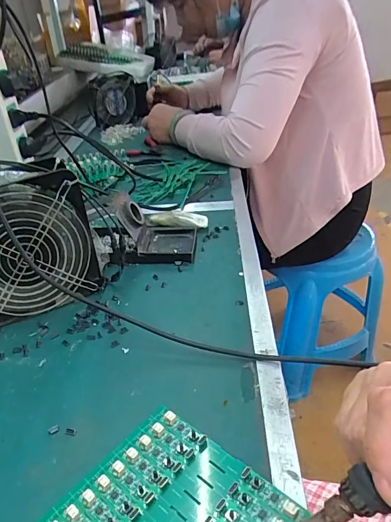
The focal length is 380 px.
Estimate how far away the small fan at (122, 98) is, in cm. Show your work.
Endpoints: (89, 88), (147, 88)
True size ≈ 15.5 cm
Size in the image = 147 - 89 = 58 px
Depth = focal length * true size / size in the image = 380 * 15.5 / 58 = 101.6 cm
